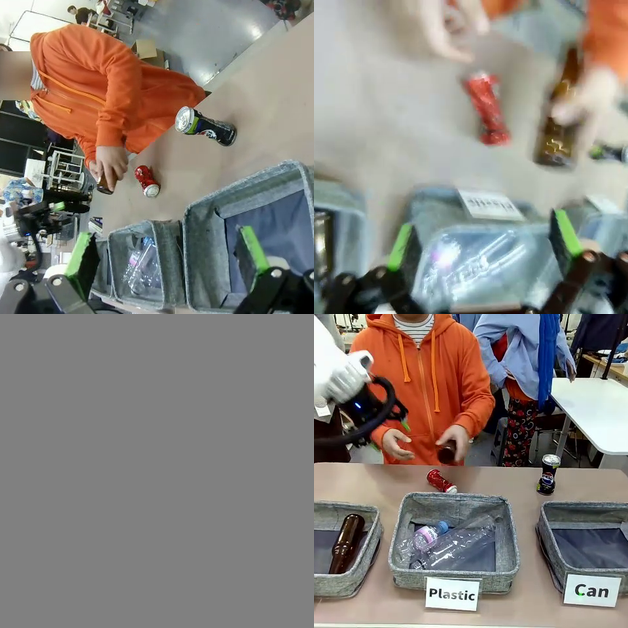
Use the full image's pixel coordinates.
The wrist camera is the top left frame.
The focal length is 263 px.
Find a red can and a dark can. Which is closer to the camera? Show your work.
Red can: pixel (145, 181), depth ~ 84.5 cm
Dark can: pixel (205, 126), depth ~ 53.9 cm
Depths: 53.9 < 84.5
Closer to the camera: dark can
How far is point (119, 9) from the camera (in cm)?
486.7
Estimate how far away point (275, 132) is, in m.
0.476
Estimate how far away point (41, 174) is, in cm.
540.2
